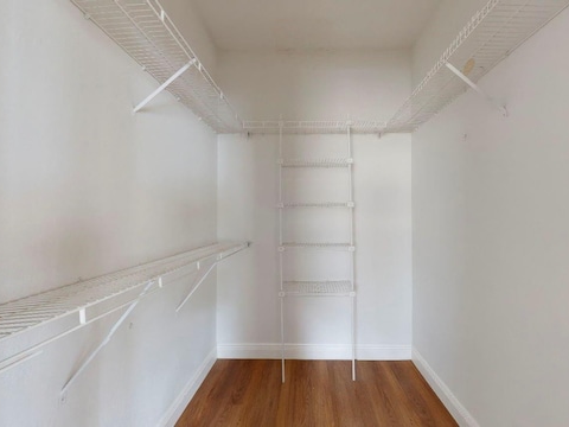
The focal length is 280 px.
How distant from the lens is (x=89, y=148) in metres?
1.08

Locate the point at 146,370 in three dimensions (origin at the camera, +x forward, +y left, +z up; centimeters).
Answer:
(145, 66, -77)

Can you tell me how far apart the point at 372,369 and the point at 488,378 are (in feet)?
3.61

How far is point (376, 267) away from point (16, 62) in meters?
2.37

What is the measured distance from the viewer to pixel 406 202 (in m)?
2.40

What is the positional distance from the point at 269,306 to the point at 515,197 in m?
1.98

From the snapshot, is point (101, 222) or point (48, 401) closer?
point (48, 401)

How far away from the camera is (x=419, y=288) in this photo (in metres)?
2.22

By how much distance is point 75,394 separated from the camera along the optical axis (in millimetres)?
1004

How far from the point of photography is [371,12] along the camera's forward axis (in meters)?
2.00

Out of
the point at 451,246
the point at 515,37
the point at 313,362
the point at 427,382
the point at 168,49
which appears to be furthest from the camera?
the point at 313,362

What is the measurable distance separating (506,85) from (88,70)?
168 centimetres

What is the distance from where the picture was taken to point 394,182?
94.9 inches

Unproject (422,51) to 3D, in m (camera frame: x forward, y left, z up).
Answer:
(2.15, -1.09, 1.27)

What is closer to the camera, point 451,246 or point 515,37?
point 515,37

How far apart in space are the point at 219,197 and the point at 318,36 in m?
1.56

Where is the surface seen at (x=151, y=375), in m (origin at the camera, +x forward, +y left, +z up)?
(1.49, 0.66, -0.81)

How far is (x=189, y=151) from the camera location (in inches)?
76.4

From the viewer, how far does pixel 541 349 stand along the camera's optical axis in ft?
3.29

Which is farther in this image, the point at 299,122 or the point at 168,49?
the point at 299,122

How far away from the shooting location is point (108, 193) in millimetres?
1173

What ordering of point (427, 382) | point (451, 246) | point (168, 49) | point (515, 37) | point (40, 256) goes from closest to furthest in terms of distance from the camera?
point (40, 256) < point (515, 37) < point (168, 49) < point (451, 246) < point (427, 382)

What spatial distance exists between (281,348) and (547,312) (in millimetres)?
1950
